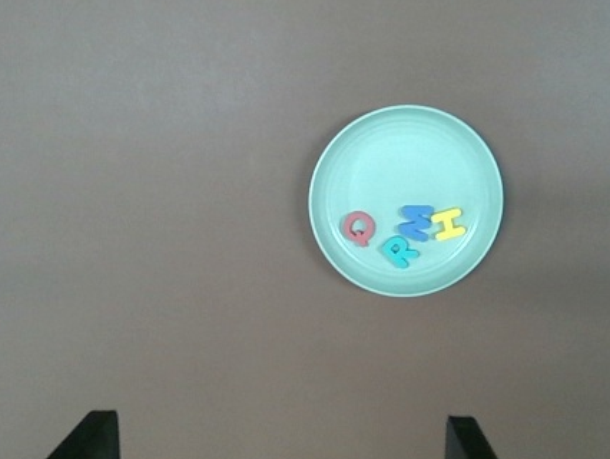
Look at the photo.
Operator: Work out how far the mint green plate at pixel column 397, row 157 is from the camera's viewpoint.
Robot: Its depth is about 0.585 m.
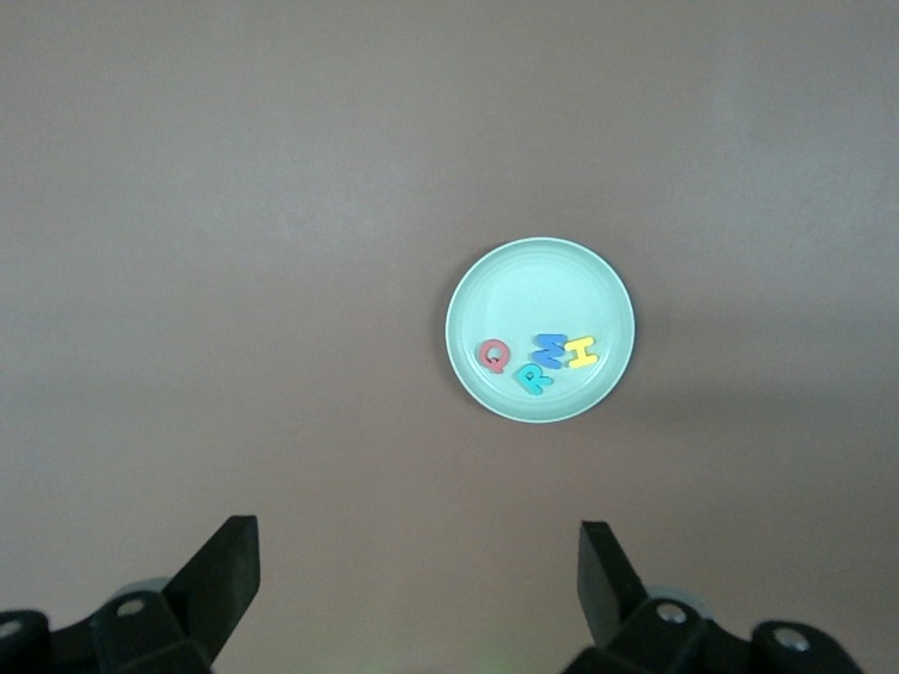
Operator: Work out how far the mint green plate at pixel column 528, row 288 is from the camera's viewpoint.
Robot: Its depth is about 0.591 m.
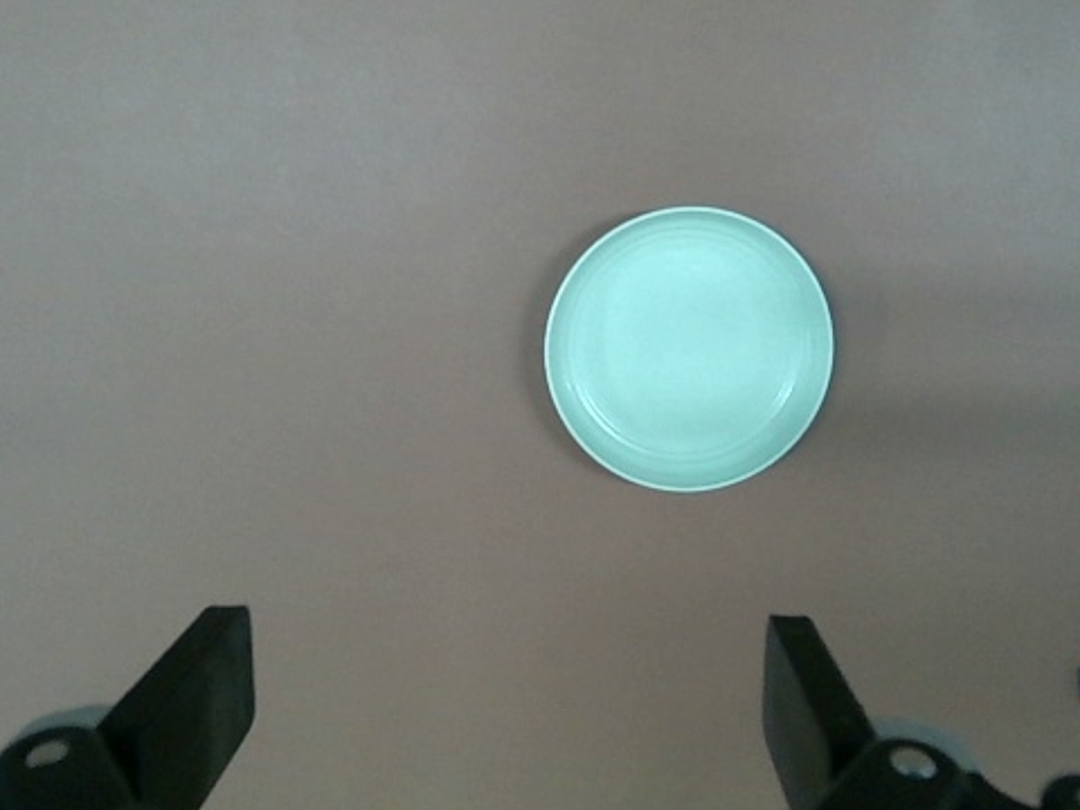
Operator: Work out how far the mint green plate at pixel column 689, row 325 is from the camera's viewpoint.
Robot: Its depth is about 0.618 m.
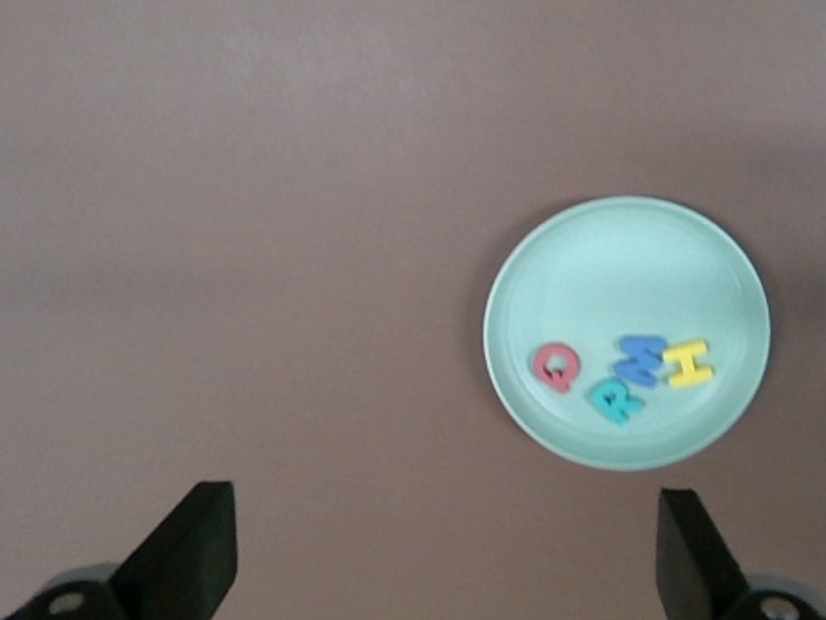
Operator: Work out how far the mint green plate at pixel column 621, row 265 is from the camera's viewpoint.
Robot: Its depth is about 0.515 m.
